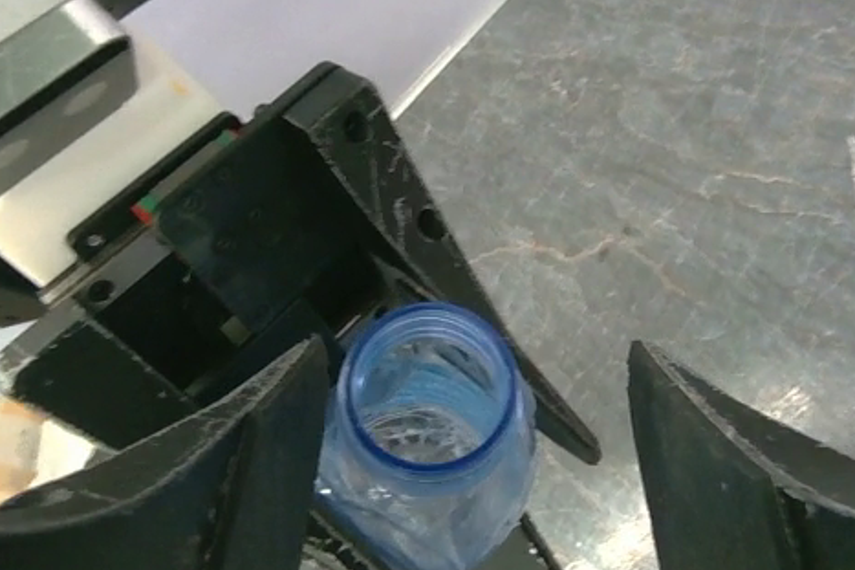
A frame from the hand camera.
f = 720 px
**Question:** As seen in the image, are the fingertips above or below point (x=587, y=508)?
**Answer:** Above.

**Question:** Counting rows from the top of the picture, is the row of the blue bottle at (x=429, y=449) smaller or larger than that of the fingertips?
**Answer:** Larger.

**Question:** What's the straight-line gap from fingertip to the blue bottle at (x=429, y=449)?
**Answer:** 3.1cm.

